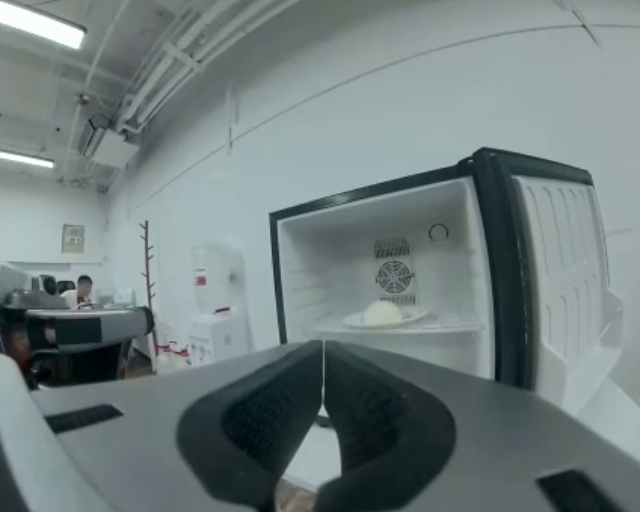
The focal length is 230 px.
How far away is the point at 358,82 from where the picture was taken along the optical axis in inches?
41.88

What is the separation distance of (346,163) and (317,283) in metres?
0.780

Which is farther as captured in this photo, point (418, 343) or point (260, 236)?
point (260, 236)

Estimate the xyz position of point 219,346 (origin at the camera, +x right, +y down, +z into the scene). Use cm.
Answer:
(-59.0, 54.4, 126.7)

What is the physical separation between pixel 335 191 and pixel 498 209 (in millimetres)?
950

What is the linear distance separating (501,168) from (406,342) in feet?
1.470

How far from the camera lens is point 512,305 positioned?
239 mm

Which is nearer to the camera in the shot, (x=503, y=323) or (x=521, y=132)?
(x=503, y=323)

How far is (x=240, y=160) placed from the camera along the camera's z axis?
1.519 meters

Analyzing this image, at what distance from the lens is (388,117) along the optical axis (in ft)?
3.243

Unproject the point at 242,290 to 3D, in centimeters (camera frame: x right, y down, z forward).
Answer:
(-51.7, 23.7, 148.7)

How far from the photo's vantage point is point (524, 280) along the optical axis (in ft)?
0.744

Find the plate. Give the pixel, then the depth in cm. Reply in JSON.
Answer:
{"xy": [411, 317], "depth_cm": 40.5}

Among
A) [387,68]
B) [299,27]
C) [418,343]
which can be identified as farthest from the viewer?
[299,27]

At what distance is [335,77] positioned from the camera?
113.5cm

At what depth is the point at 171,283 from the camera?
196.6 centimetres

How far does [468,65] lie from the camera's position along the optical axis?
76.2 cm

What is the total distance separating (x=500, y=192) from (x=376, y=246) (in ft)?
1.161
